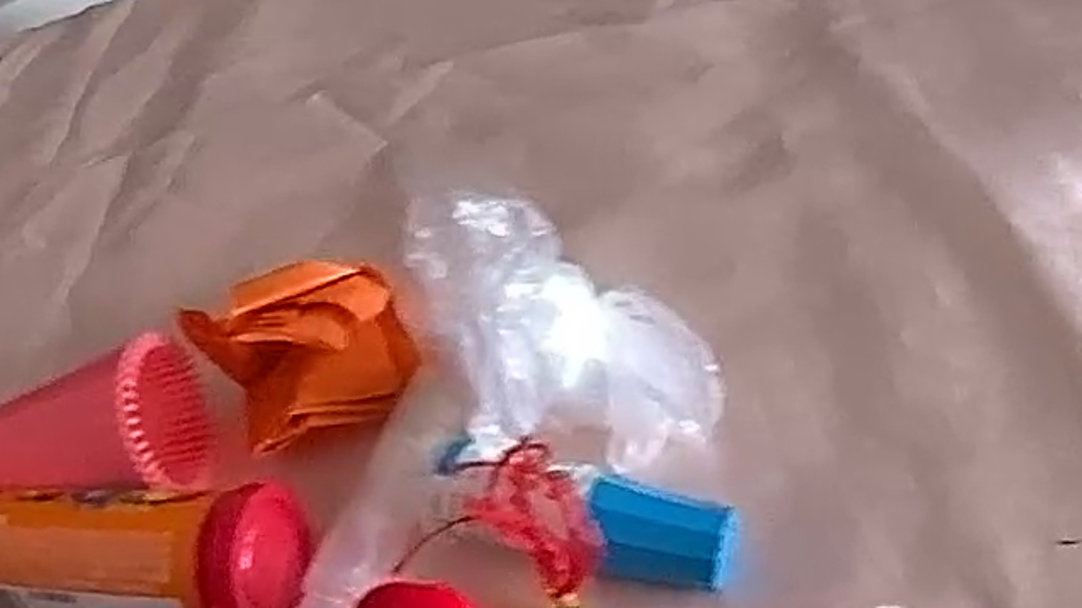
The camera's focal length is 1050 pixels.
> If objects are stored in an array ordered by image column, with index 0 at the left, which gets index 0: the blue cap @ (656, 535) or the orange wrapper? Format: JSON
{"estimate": "the orange wrapper"}
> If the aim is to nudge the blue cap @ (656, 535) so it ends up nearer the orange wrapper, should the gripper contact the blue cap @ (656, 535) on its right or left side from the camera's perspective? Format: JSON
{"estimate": "right"}
